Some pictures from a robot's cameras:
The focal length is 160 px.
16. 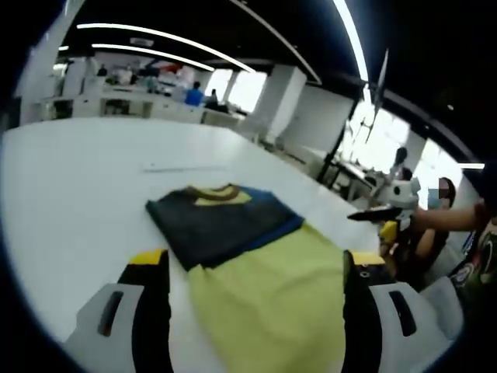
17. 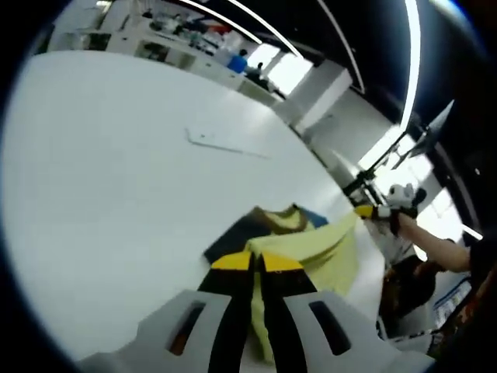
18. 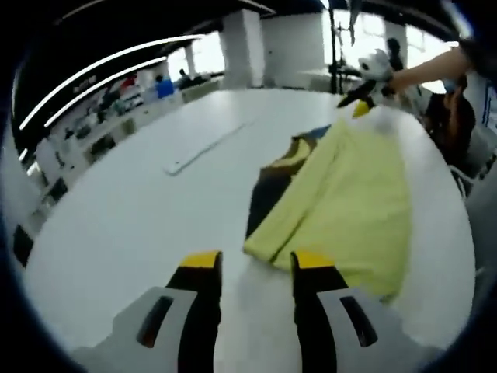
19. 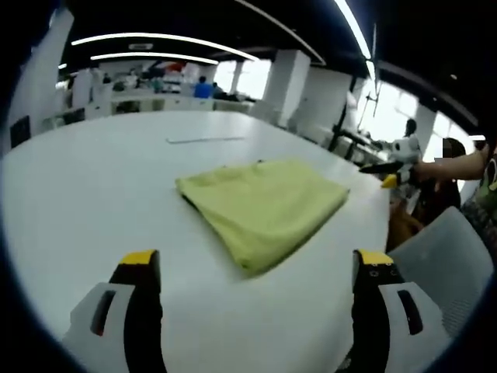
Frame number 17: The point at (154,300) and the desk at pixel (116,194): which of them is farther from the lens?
desk at pixel (116,194)
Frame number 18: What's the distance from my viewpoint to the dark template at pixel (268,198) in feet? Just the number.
0.7
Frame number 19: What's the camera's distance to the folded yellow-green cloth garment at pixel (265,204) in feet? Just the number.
0.9
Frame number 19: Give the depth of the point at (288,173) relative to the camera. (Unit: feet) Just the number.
1.3
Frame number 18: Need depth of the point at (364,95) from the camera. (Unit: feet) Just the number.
0.9
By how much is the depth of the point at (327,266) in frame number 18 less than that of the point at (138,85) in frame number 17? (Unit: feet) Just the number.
0.7
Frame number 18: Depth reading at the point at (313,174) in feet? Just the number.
0.7
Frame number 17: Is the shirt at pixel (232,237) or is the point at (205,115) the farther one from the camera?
point at (205,115)
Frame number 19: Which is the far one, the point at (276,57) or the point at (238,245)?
point at (276,57)
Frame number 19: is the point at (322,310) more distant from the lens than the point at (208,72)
No
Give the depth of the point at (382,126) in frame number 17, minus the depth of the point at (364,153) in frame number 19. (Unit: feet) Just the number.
4.7
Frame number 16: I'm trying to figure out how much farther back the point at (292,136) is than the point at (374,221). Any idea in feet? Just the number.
14.5
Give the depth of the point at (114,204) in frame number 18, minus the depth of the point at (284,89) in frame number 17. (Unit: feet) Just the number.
-14.6
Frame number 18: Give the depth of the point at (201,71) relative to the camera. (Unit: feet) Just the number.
14.8
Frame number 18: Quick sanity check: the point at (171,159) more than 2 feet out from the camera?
No
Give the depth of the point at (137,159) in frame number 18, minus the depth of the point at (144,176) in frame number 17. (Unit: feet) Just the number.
0.7
